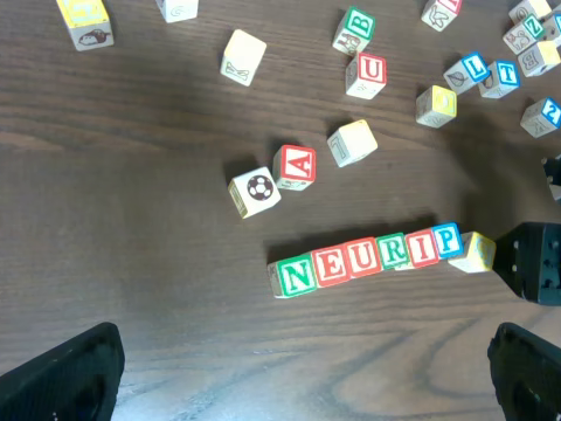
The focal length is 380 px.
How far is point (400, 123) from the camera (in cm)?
40.1
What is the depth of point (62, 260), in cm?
27.4
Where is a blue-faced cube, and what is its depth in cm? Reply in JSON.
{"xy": [501, 83], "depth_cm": 42.4}
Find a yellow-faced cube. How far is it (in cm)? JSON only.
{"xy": [472, 262], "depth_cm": 36.0}
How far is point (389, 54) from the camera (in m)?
0.417
